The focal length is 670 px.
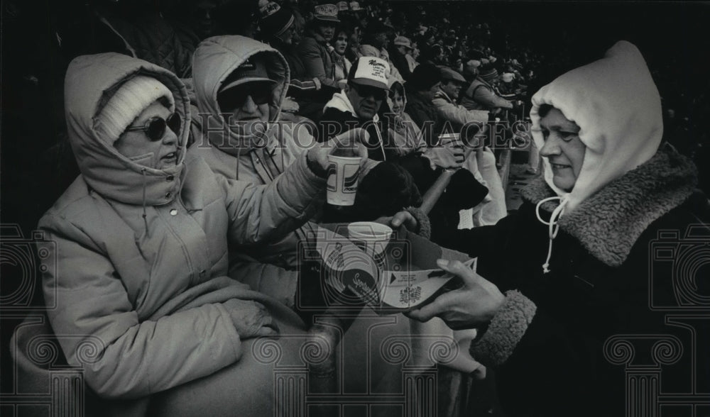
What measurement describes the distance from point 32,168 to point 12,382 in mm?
1036

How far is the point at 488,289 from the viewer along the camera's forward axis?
2861 millimetres

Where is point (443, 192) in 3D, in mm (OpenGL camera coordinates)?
(518, 94, -3947)

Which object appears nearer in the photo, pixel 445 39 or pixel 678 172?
pixel 678 172

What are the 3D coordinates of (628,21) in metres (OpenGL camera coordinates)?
(1.51, 1.03, -3.71)

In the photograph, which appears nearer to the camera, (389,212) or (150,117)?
(150,117)

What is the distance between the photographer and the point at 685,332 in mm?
3127

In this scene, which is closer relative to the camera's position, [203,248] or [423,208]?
[203,248]

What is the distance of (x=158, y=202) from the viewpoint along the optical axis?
3.08 meters

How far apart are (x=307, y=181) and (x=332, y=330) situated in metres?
0.84

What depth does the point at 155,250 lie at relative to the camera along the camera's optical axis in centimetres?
306

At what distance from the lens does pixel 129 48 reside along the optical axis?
331 centimetres

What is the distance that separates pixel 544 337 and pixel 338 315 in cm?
122

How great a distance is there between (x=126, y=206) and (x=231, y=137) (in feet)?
2.31

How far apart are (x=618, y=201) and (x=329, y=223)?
151 centimetres

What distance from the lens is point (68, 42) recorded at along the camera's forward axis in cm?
324

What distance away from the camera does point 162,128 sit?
309cm

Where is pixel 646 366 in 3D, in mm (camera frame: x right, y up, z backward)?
(1469, -796, -3395)

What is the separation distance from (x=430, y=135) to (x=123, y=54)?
175 cm

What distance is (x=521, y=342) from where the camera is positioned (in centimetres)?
277

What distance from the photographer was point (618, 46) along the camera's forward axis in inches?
127
